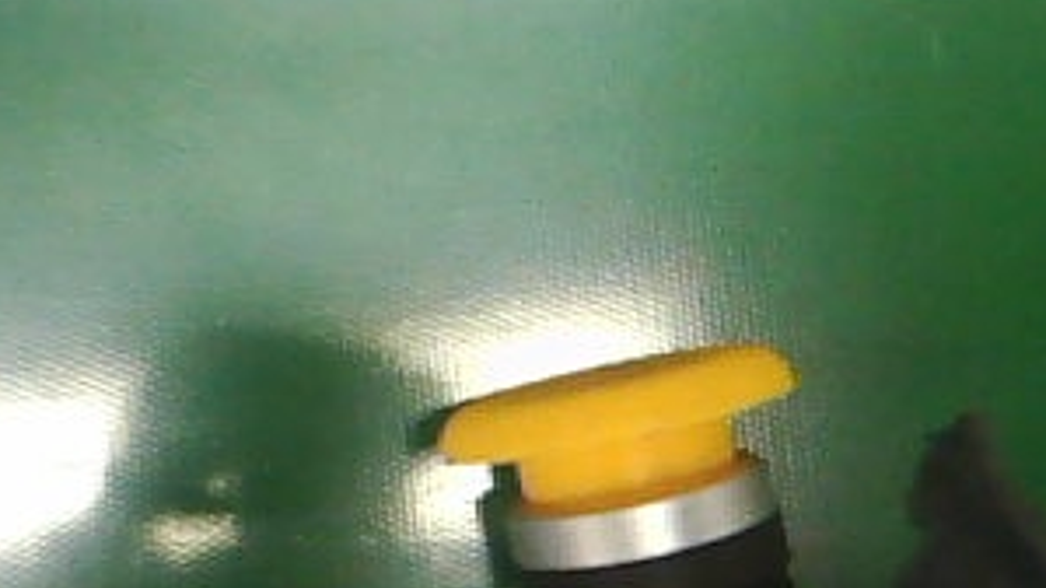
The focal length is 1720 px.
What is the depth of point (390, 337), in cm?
19.9
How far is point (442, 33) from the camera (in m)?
0.202
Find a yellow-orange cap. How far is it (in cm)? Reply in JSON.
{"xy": [638, 432], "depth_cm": 18.4}
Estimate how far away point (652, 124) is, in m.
0.202
